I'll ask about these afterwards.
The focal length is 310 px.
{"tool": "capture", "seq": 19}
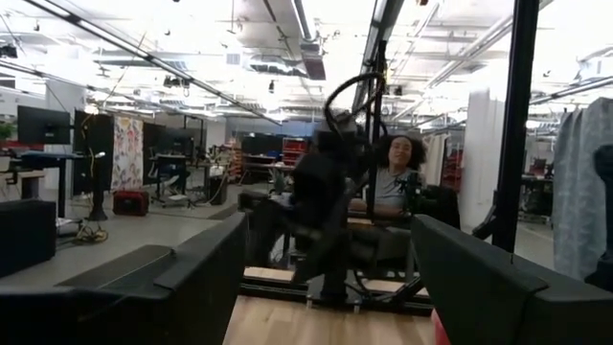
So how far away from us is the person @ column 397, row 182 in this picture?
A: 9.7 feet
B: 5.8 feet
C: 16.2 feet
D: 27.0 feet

B: 5.8 feet

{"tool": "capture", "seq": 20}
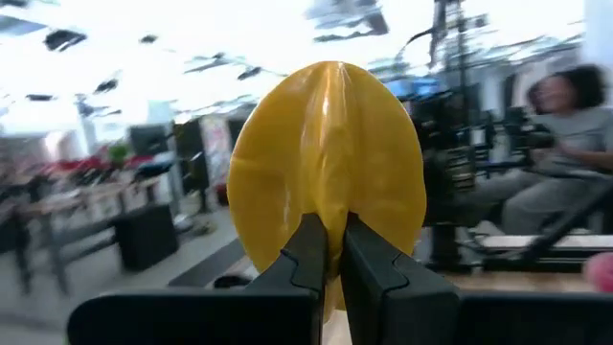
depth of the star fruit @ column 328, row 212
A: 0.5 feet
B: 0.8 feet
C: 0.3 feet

C: 0.3 feet

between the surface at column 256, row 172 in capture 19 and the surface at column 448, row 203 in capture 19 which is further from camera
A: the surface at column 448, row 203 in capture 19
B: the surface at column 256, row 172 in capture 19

B: the surface at column 256, row 172 in capture 19

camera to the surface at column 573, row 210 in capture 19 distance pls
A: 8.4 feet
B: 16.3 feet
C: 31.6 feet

A: 8.4 feet

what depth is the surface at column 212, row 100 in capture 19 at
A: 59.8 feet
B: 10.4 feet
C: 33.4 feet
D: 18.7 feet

D: 18.7 feet

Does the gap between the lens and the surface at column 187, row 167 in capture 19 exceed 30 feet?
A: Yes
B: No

B: No

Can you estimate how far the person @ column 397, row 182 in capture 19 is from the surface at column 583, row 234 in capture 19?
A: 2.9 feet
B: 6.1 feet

B: 6.1 feet

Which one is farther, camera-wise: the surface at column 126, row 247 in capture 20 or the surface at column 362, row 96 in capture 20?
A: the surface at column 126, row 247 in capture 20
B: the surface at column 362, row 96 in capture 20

A: the surface at column 126, row 247 in capture 20

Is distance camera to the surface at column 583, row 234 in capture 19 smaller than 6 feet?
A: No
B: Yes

A: No

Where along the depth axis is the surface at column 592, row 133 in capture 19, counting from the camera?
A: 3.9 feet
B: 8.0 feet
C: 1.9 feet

B: 8.0 feet

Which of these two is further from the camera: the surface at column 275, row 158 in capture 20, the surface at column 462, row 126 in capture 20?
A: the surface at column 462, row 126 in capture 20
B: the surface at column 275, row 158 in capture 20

A: the surface at column 462, row 126 in capture 20

